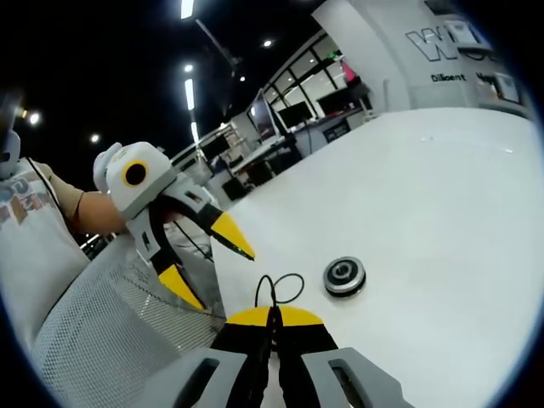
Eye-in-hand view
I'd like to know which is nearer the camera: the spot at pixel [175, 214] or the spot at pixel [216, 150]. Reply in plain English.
The spot at pixel [175, 214] is nearer.
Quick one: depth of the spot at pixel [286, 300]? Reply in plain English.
The spot at pixel [286, 300] sits about 7.4 inches away.
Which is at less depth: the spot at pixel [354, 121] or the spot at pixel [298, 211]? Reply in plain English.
The spot at pixel [298, 211] is the nearer one.
